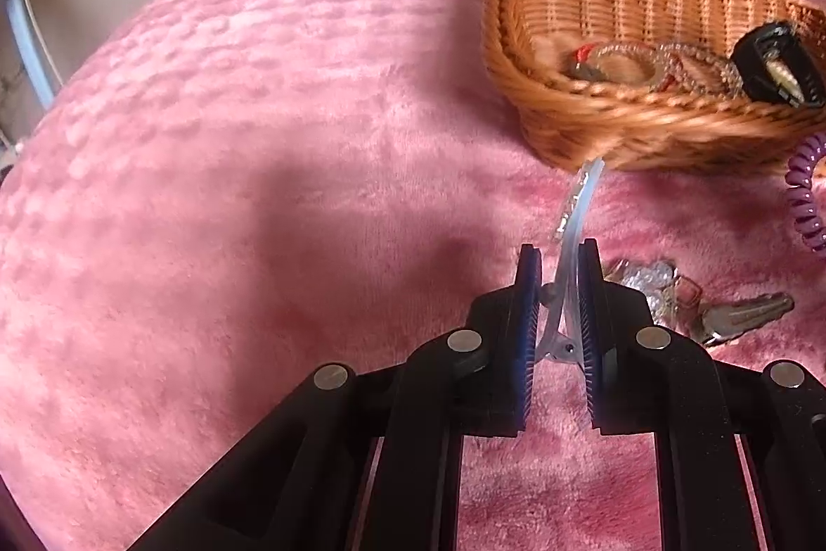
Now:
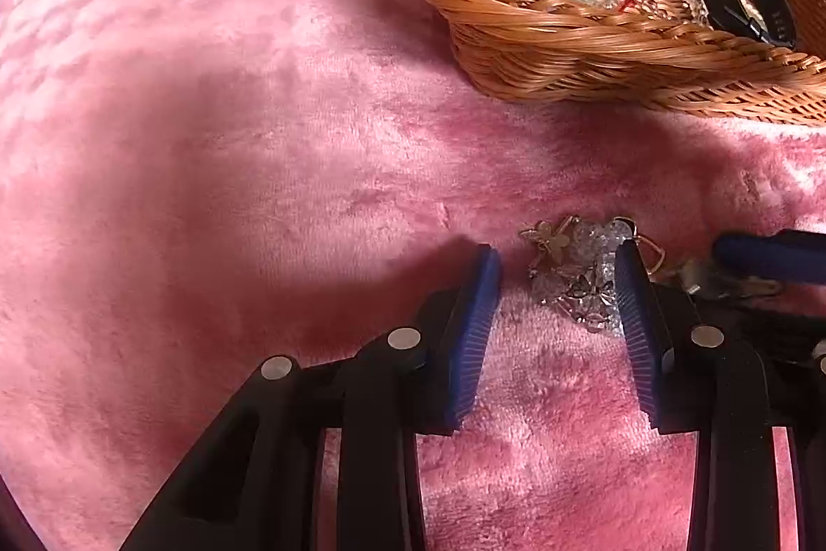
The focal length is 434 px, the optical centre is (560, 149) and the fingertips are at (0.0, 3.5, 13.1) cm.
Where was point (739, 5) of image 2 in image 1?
[769, 74]
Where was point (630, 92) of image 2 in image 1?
[670, 159]
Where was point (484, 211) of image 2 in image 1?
[548, 256]
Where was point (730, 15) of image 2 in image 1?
[760, 83]
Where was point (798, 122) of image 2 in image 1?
out of view
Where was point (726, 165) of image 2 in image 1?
[761, 217]
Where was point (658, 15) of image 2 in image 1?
[695, 91]
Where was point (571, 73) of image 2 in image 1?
[619, 145]
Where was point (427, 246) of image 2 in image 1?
[500, 280]
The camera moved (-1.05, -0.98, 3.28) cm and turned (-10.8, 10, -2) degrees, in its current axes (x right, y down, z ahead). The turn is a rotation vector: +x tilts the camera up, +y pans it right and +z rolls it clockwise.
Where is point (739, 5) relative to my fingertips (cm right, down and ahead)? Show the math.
Match in image 1: (769, 74)
Lens distortion: large, but it mostly cancels out here
Corrected for the turn = (769, 74) rotated by (10.8, -10, 2) degrees = (693, 0)
Shift in x = 693 − 739 = -46 px
Pixels from centre = 693 − 560 = 133 px
Depth = (focal length × move right − pixels from centre × move ahead) ÷ shift = (434 × (-1.05) − 133 × 3.28) ÷ (-46) = (-455.7 − 436.24) ÷ (-46) = -891.94 ÷ (-46) = 19.4 cm
Right of the camera ≈ 8.8 cm
Down from the camera ≈ -7.1 cm
Offset = (right, down, depth) − fingertips = (8.8, -7.1, 19.4) − (0.0, 3.5, 13.1) = (8.8, -10.6, 6.3) cm
Between the fingers? no
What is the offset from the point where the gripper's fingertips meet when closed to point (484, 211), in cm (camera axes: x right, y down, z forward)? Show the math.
Match in image 1: (548, 256)
Lens distortion: small
Corrected for the turn = (548, 256) rotated by (10.8, -10, 2) degrees = (470, 171)
Shift in y = 171 − 211 = -40 px
Pixels from centre = 171 − 149 = 22 px
Depth = (focal length × move down − pixels from centre × move ahead) ÷ shift = (434 × (-0.98) − 22 × 3.28) ÷ (-40) = (-425.32 − 72.16) ÷ (-40) = -497.48 ÷ (-40) = 12.4 cm
Right of the camera = (x − centre x) × depth ÷ focal length = (484 − 560) × 12.4 ÷ 434 = -2.2 cm
Down from the camera = (y − centre y) × depth ÷ focal length = (211 − 149) × 12.4 ÷ 434 = 1.8 cm
Offset = (right, down, depth) − fingertips = (-2.2, 1.8, 12.4) − (0.0, 3.5, 13.1) = (-2.2, -1.7, -0.7) cm
Between the fingers? maybe
